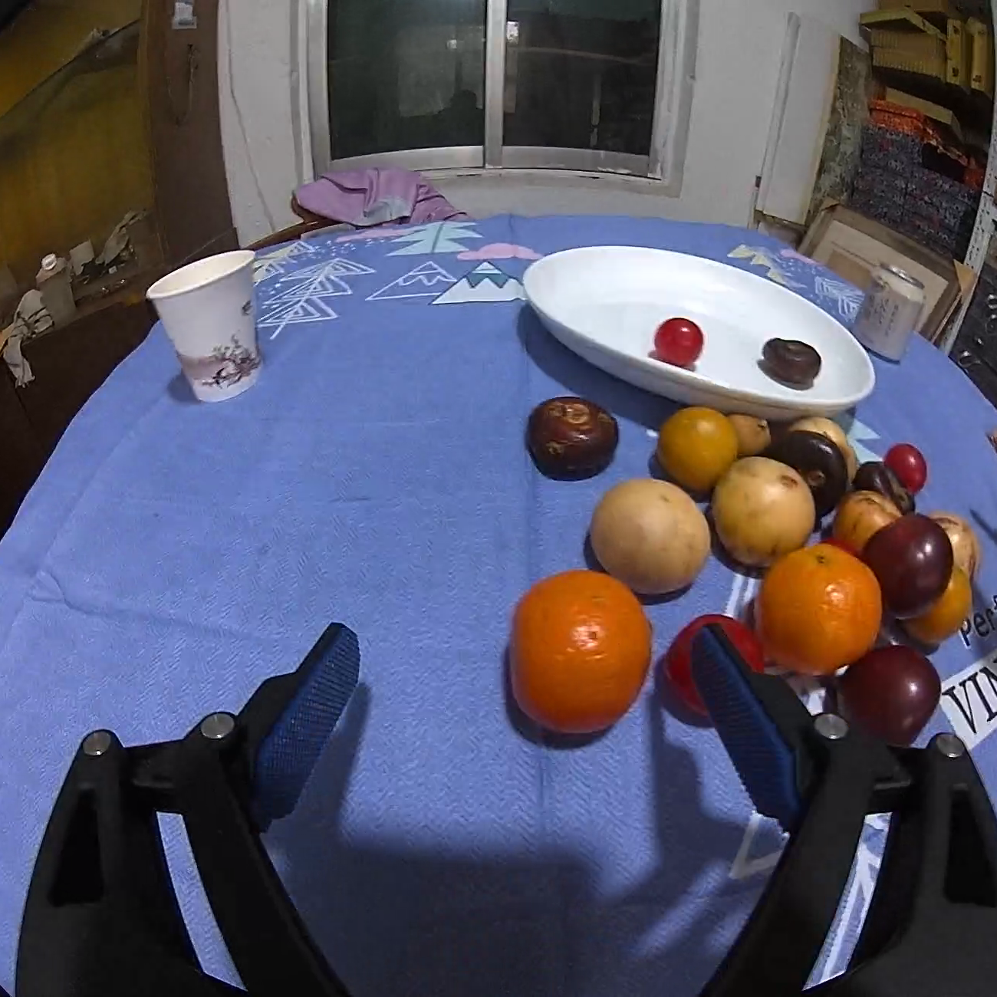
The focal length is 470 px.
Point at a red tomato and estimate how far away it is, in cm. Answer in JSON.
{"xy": [677, 666], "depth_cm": 13.1}
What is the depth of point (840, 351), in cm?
28.9
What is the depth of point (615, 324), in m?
0.315
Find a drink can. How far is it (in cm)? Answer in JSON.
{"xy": [890, 313], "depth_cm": 32.1}
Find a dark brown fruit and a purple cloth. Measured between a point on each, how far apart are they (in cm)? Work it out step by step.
Dark brown fruit: pixel (570, 434), depth ≈ 20.5 cm
Purple cloth: pixel (379, 195), depth ≈ 89.8 cm
Difference across the image ≈ 78.3 cm
Depth difference = 89.8 - 20.5 = 69.3 cm
Straight-line distance = √(difference across the image² + depth difference²) = √(78.3² + 69.3²) = 104.6 cm
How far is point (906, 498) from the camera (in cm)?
18.5
